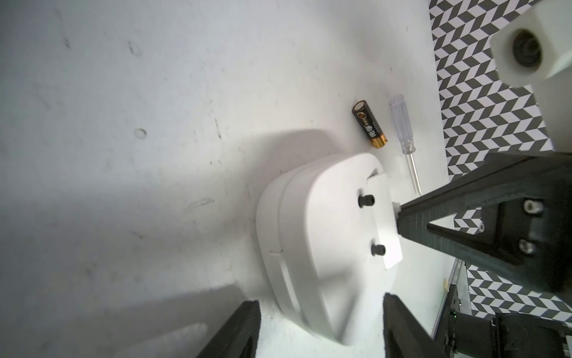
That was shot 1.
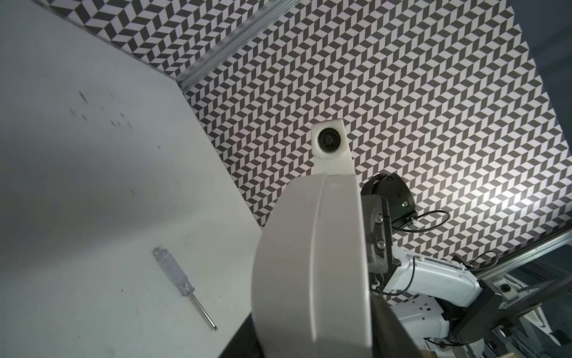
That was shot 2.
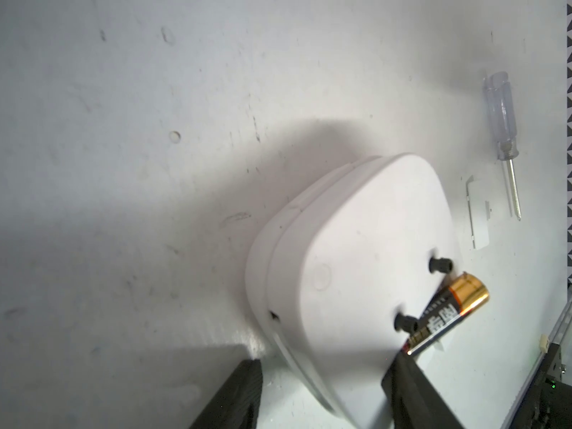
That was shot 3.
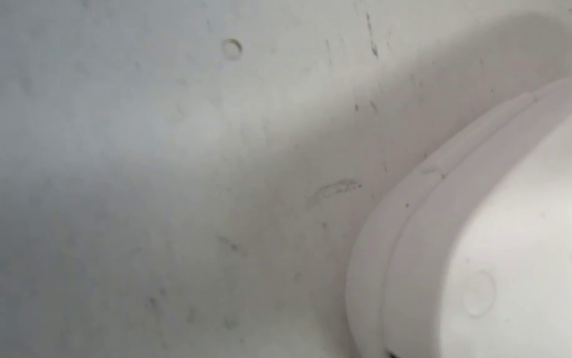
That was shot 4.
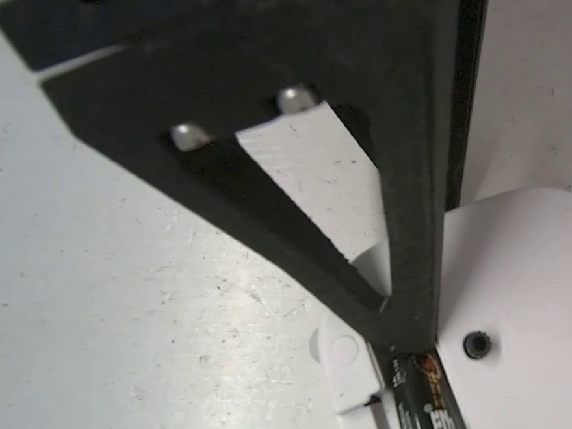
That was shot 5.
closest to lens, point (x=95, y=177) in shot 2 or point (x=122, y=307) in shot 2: Point (x=122, y=307) in shot 2.
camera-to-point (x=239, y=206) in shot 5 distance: 85 millimeters.
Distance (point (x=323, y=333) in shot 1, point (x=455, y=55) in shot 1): 662 millimeters.
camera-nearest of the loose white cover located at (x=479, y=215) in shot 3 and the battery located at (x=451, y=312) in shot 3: The battery.
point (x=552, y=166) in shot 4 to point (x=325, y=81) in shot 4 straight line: 51 millimeters.
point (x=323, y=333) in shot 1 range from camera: 101 millimeters.
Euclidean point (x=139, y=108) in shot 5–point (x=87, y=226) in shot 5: 126 millimeters.
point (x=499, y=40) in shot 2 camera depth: 570 millimeters.
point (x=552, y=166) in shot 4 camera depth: 67 millimeters.
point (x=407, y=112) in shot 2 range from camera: 628 millimeters.
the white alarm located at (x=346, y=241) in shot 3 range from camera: 74 millimeters.
